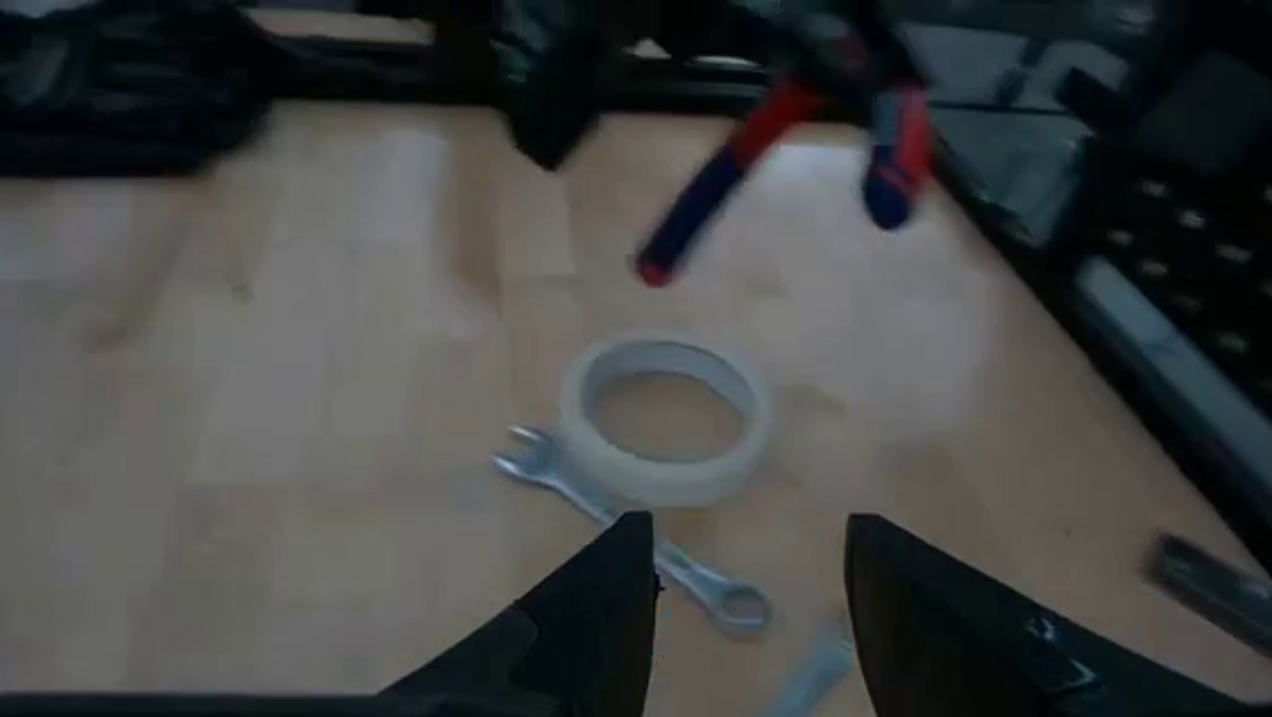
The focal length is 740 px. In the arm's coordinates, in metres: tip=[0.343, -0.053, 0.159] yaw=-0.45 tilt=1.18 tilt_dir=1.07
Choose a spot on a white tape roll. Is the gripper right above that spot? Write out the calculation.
White tape roll: at (670, 414)
Where the gripper would land: below the image
Gap right in the image ≈ 0.004 m
Gap up in the image ≈ 0.197 m
Image right, in the arm's axes = (cos(yaw), sin(yaw)) = (cos(-0.45), sin(-0.45)) = (0.900, -0.435)
Image up, in the arm's axes = (-sin(yaw), cos(yaw)) = (0.435, 0.900)
Move = gap right × image right + gap up × image up = 0.004 × (0.900, -0.435) + 0.197 × (0.435, 0.900) = (0.089, 0.176) m
Target = tip + move = (0.343, -0.053) + (0.089, 0.176) = (0.432, 0.123) m
Distance to move = √(0.089² + 0.176²) = 0.197 m
Lined up (within 0.02 m)? 0.197 ≥ 0.02, so no
